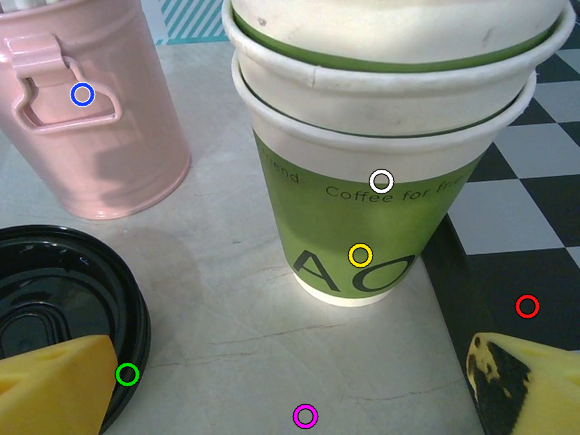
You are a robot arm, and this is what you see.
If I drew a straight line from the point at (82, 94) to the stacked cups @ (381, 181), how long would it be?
0.141 m
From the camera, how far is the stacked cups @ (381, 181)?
0.094 m
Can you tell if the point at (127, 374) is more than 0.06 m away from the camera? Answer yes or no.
Yes
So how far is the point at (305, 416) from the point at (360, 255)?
0.071 m
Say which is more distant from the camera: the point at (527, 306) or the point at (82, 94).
The point at (82, 94)
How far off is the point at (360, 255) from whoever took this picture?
0.129 m
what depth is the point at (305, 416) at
0.144 m
